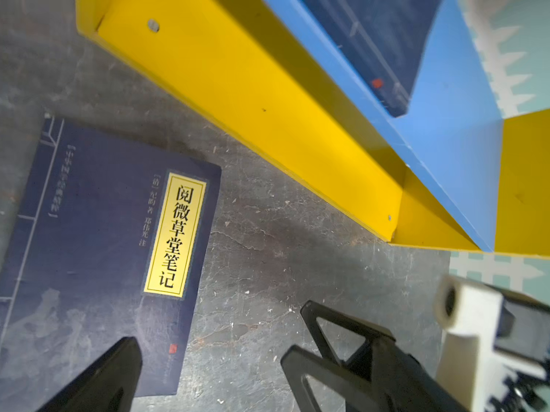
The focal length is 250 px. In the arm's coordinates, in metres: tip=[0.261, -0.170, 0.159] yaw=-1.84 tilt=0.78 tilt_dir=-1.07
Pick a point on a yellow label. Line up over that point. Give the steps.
Yellow label: at (172, 253)
Where the gripper would land: (154, 285)
Offset right in the image ~ 0.013 m
Offset up in the image ~ 0.023 m
Image right, in the arm's axes = (cos(yaw), sin(yaw)) = (cos(-1.84), sin(-1.84)) = (-0.266, -0.964)
Image up, in the arm's axes = (-sin(yaw), cos(yaw)) = (0.964, -0.266)
Move = offset right * image right + offset up * image up = 0.013 * (-0.266, -0.964) + 0.023 * (0.964, -0.266) = (0.019, -0.019) m
Goal = tip + move = (0.261, -0.170) + (0.019, -0.019) = (0.280, -0.189) m
Distance to move = sqrt(0.019**2 + (-0.019)**2) = 0.027 m
Lined up already (within 0.02 m)? 0.027 >= 0.02, so no
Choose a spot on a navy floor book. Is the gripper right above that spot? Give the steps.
Navy floor book: at (103, 266)
Where the gripper would land: (154, 285)
Offset right in the image ~ -0.036 m
Offset up in the image ~ 0.017 m
Image right, in the arm's axes = (cos(yaw), sin(yaw)) = (cos(-1.84), sin(-1.84)) = (-0.266, -0.964)
Image up, in the arm's axes = (-sin(yaw), cos(yaw)) = (0.964, -0.266)
Move = offset right * image right + offset up * image up = -0.036 * (-0.266, -0.964) + 0.017 * (0.964, -0.266) = (0.026, 0.030) m
Goal = tip + move = (0.261, -0.170) + (0.026, 0.030) = (0.287, -0.140) m
Distance to move = sqrt(0.026**2 + 0.030**2) = 0.040 m
Lined up (within 0.02 m)? 0.040 >= 0.02, so no
